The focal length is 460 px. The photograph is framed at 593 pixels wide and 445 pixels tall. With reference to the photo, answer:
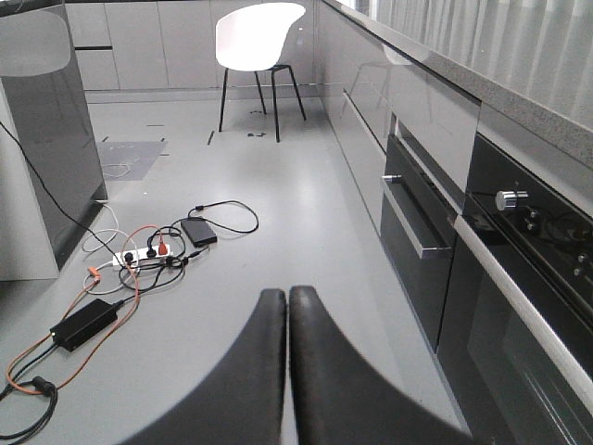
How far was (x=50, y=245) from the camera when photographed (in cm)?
165.3

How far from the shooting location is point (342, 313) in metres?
1.492

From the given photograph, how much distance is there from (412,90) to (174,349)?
995mm

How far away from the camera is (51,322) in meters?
1.480

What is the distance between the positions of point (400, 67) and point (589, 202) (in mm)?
824

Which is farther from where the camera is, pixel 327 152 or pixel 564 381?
pixel 327 152

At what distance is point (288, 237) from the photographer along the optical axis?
74.94 inches

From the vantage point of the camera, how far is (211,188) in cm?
233.7

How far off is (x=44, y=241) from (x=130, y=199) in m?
0.635

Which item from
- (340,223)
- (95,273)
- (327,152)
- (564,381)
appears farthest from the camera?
(327,152)

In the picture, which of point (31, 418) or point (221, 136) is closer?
point (31, 418)

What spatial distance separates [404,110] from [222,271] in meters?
0.872

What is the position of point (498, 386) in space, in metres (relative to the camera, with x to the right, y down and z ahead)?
(0.391, 0.336, 0.846)

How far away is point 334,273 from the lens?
1.686 metres

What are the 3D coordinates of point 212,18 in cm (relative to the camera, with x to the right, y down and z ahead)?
(-55.1, -141.3, 351.2)

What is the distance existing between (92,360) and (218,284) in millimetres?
470

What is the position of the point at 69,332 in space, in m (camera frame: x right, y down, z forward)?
(-0.641, 0.384, 1.372)

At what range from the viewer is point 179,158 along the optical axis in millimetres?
2707

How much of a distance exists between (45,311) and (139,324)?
1.095 feet

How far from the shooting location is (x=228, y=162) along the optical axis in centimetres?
263.8

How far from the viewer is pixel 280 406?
7.1cm

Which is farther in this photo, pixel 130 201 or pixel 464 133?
pixel 130 201

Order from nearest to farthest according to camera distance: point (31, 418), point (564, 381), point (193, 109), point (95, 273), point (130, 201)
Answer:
1. point (564, 381)
2. point (31, 418)
3. point (95, 273)
4. point (130, 201)
5. point (193, 109)
